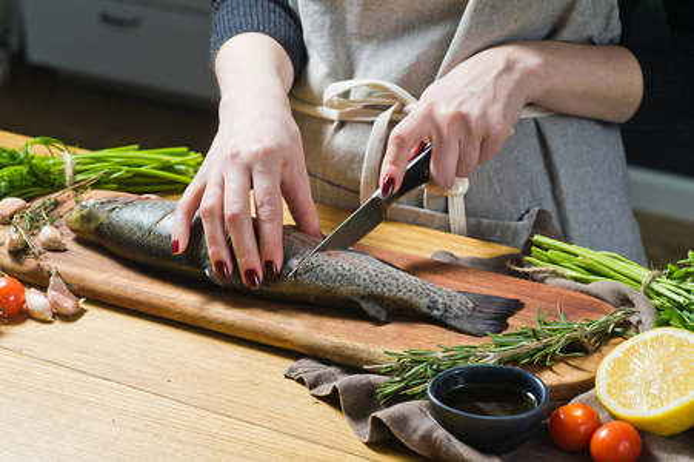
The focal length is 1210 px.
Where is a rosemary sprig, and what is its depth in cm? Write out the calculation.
Position in the image: (502, 351)
Edge pixels: (370, 367), (634, 311)
Span in the image = √((634 - 370)² + (367 - 311)²) = 270 px
Actual span ≈ 20.2 cm
Depth = focal length × actual span / span in the image = 1210 × 20.2 / 270 = 90.5 cm
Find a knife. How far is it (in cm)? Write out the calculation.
Position in the image: (373, 210)
Edge pixels: (288, 276), (430, 160)
Span in the image = √((430 - 288)² + (276 - 160)²) = 183 px
Actual span ≈ 15.8 cm
Depth = focal length × actual span / span in the image = 1210 × 15.8 / 183 = 104.5 cm
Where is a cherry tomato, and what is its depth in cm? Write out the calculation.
Position in the image: (573, 425)
Edge pixels: (554, 441), (594, 410)
Span in the image = √((594 - 554)² + (441 - 410)²) = 51 px
Actual span ≈ 3.5 cm
Depth = focal length × actual span / span in the image = 1210 × 3.5 / 51 = 83.0 cm
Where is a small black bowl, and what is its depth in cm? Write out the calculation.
Position in the image: (488, 425)
Edge pixels: (430, 398), (543, 415)
Span in the image = √((543 - 430)² + (415 - 398)²) = 114 px
Actual span ≈ 7.7 cm
Depth = focal length × actual span / span in the image = 1210 × 7.7 / 114 = 81.7 cm
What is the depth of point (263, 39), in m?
1.201
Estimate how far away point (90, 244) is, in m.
1.100
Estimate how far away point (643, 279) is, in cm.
99.8
